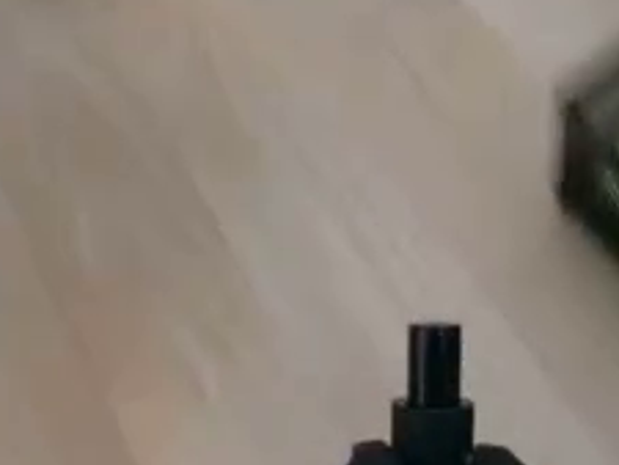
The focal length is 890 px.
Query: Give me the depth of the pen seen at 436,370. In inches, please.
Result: 4.2 inches
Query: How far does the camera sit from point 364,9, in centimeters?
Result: 26.7 centimeters
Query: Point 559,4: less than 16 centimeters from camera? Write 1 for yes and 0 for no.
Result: 0
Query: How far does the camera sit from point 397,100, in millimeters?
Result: 248 millimeters
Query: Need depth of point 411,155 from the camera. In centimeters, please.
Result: 23.8 centimeters
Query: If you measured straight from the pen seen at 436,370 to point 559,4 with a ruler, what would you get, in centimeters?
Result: 17.5 centimeters
